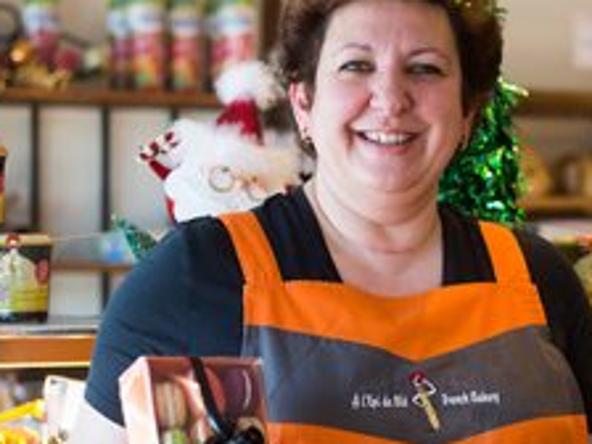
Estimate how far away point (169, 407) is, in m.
1.50
